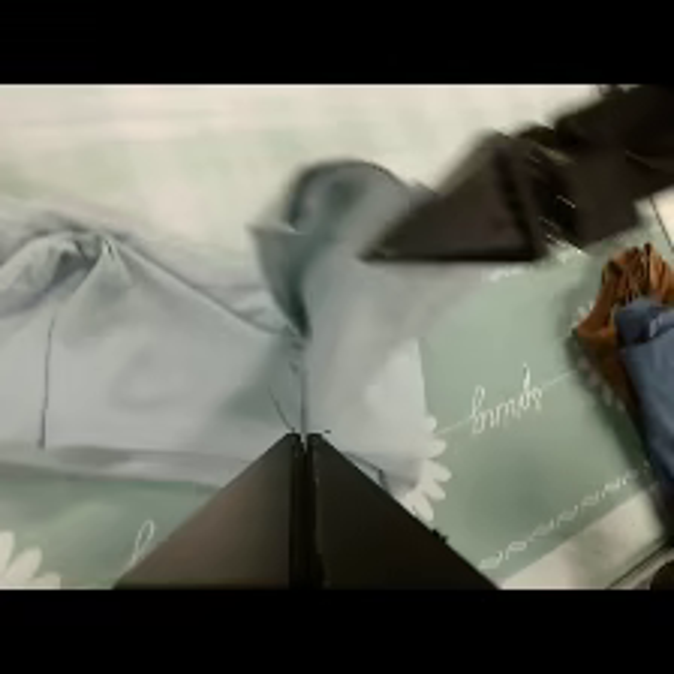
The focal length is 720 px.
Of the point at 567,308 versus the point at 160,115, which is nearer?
the point at 160,115

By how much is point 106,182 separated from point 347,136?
226mm

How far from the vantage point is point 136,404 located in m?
0.47

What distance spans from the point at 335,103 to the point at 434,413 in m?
0.28

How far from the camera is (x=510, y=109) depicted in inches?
29.82

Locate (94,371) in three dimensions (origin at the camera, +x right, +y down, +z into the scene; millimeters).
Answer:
(-141, 15, 464)

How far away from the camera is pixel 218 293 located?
526 millimetres

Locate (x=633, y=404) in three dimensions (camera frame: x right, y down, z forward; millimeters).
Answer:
(312, 55, 706)

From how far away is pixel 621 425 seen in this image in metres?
0.71

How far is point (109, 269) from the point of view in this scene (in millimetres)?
488

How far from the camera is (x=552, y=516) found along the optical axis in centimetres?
62.8

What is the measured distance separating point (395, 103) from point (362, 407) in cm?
29.8

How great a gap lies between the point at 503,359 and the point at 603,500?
0.532 ft

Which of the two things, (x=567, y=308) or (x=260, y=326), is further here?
(x=567, y=308)

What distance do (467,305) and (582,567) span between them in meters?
0.25

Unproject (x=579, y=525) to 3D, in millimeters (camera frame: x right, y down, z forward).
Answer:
(235, 157, 641)

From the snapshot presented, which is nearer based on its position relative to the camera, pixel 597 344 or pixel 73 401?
pixel 73 401

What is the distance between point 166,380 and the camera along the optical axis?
486 mm

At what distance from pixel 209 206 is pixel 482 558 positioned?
349 mm

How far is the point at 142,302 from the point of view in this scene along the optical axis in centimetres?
49.4

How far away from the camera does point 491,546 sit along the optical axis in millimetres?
584
